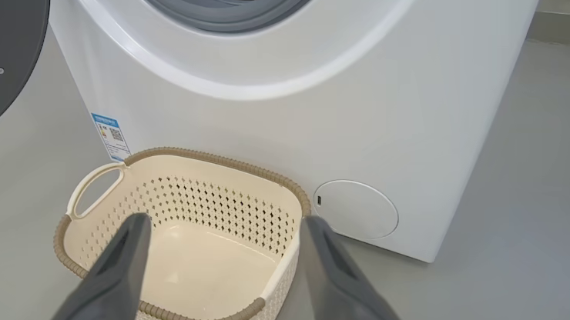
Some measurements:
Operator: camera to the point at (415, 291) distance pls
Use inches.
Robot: 19.5 inches.
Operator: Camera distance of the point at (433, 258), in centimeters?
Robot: Roughly 50.3 centimeters from the viewpoint.
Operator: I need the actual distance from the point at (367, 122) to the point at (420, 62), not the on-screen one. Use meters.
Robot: 0.081 meters or so.
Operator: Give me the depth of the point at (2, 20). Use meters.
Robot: Roughly 0.383 meters from the viewpoint.
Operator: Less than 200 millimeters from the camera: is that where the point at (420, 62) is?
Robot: Nope.
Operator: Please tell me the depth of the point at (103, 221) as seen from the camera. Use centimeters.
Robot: The camera is 48.2 centimeters from the point at (103, 221).
